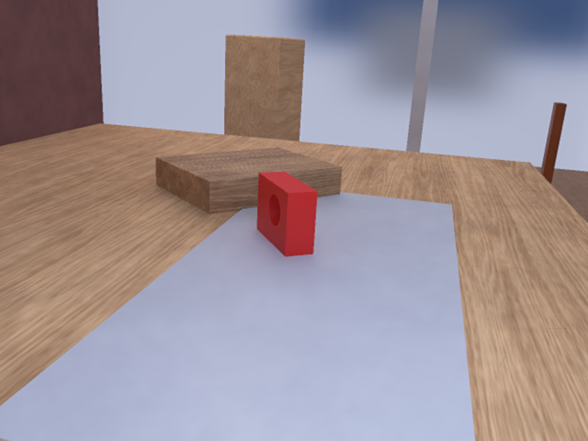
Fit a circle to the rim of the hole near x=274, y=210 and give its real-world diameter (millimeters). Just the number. 34
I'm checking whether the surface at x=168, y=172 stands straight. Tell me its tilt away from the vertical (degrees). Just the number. 0
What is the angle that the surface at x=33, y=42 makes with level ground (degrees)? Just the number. 90
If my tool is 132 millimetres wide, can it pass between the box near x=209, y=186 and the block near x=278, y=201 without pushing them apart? No.
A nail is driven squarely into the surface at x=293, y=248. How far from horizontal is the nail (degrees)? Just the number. 0
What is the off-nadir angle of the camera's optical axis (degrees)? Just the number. 72
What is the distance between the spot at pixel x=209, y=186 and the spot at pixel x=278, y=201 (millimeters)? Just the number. 141
